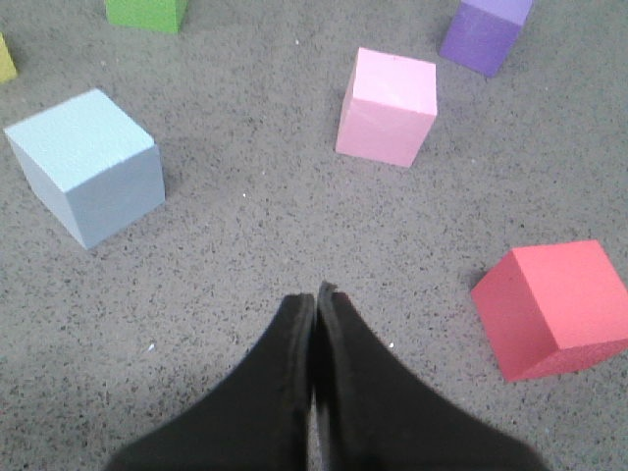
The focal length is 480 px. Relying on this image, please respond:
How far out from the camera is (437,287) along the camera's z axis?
0.330 metres

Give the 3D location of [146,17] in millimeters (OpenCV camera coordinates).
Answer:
(-148, -173, 428)

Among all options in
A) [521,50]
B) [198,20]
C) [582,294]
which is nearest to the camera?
[582,294]

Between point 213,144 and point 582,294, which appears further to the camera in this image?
point 213,144

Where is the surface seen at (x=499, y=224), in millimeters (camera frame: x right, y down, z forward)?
(142, 8, 372)

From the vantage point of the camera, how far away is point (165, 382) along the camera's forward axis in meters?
0.267

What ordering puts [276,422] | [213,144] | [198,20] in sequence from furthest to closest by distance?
[198,20]
[213,144]
[276,422]

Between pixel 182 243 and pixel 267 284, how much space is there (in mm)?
63

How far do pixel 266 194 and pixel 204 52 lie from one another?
0.547 ft

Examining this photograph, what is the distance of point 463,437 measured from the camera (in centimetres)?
6.1

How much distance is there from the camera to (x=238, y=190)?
0.351 m

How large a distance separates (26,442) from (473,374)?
249 mm

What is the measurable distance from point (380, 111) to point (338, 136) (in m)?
0.049

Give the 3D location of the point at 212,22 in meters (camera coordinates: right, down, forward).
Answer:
(-0.098, -0.183, 0.461)

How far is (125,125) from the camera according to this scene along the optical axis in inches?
11.43

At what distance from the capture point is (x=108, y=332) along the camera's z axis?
0.912 ft

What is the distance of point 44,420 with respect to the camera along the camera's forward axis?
0.247 metres

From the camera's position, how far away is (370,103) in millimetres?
344

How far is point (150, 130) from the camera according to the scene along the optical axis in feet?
1.215

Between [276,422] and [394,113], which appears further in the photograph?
[394,113]

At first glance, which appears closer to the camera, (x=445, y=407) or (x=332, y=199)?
(x=445, y=407)

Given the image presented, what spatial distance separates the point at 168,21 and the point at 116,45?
0.165 feet

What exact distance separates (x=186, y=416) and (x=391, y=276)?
27.3 cm
